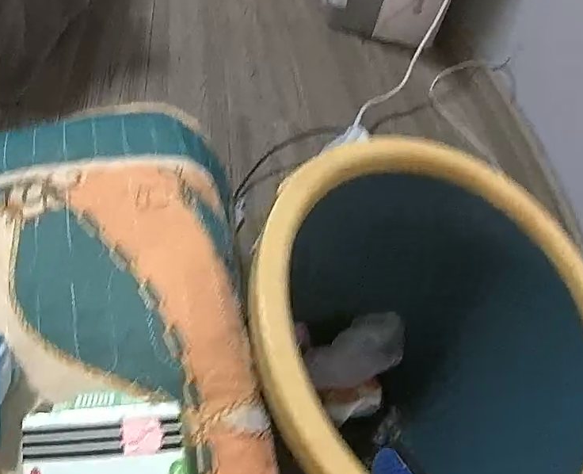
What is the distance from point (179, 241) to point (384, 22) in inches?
32.63

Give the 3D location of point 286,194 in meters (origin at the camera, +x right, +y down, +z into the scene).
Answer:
(-0.002, -0.023, 0.261)

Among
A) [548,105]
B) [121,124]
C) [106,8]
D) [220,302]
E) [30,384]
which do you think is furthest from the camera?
[106,8]

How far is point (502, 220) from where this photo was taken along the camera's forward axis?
0.341 m

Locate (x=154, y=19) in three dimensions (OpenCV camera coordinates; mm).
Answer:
(-227, -412, 819)

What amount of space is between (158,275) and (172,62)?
596 mm

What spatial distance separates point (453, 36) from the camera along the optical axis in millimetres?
962

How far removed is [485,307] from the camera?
1.251 feet

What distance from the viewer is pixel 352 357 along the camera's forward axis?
1.357ft

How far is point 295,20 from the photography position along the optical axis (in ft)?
2.999

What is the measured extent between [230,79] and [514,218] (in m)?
0.536

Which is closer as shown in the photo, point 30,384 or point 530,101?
point 30,384

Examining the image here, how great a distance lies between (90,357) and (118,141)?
0.144m

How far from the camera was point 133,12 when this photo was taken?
0.821m

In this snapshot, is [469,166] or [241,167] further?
[241,167]

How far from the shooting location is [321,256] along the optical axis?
1.193 feet

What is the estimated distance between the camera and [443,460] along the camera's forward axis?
394 mm
